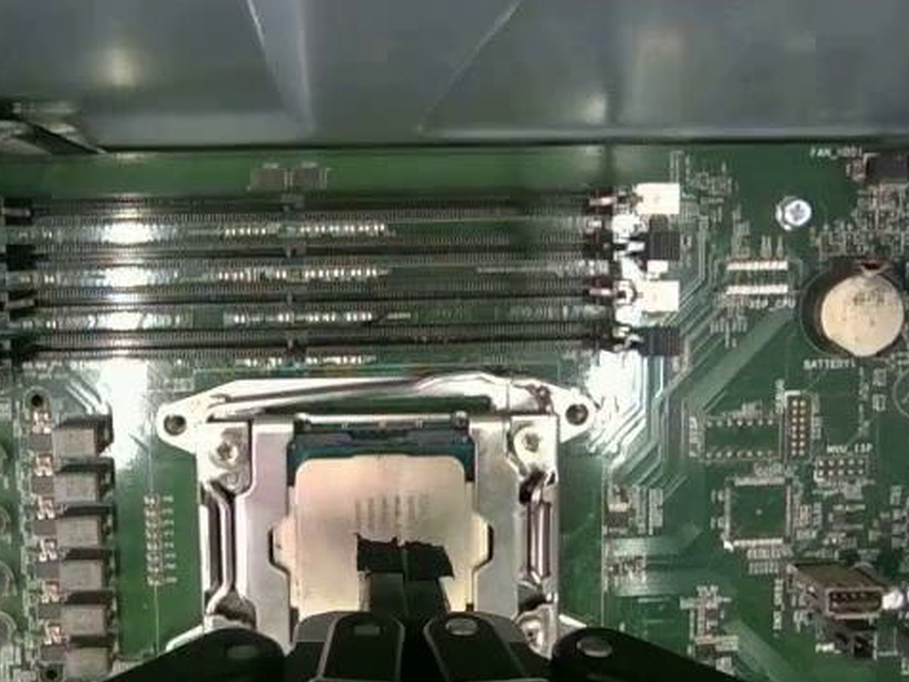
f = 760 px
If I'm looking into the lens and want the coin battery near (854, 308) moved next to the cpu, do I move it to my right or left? Right
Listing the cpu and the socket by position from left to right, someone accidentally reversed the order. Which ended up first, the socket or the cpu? The cpu
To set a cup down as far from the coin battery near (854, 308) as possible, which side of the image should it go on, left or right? Left
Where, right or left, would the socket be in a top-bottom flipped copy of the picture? Left
